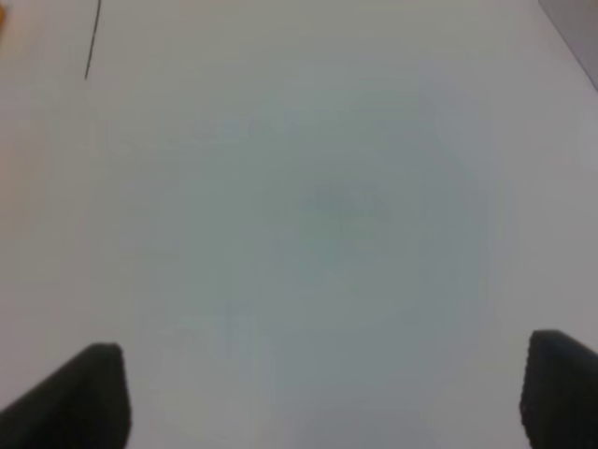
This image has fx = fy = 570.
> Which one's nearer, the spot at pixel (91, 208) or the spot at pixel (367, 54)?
spot at pixel (91, 208)
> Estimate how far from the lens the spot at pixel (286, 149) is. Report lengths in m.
0.495
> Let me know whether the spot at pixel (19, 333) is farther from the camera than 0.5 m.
No.
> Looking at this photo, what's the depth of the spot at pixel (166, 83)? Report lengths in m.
0.552
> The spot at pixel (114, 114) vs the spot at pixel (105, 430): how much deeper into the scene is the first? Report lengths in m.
0.421
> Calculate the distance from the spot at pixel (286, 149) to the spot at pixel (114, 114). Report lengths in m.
0.164
